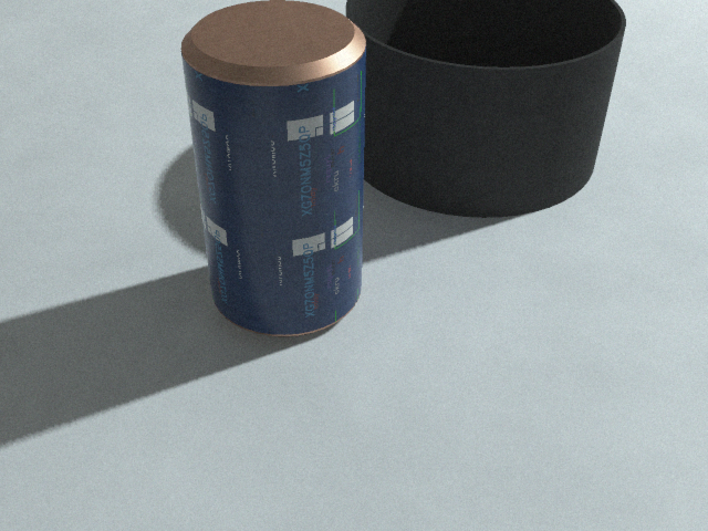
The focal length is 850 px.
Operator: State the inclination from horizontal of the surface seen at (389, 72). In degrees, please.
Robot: Around 90 deg.
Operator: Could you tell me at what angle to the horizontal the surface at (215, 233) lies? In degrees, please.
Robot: Around 90 deg.
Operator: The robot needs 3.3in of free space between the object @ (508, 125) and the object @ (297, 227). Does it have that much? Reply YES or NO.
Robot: NO.
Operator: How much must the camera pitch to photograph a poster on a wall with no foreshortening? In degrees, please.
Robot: Around 39 deg.
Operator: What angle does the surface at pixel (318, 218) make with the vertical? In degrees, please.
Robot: Around 0 deg.
